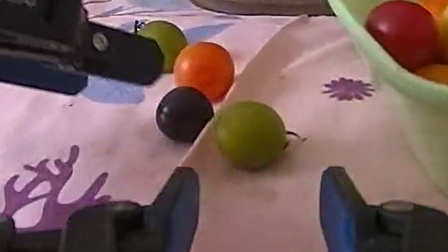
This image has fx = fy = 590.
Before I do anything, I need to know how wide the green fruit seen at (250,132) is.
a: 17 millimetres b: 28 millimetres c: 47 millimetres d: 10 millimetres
b
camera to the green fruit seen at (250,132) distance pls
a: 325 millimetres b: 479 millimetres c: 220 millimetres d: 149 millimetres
c
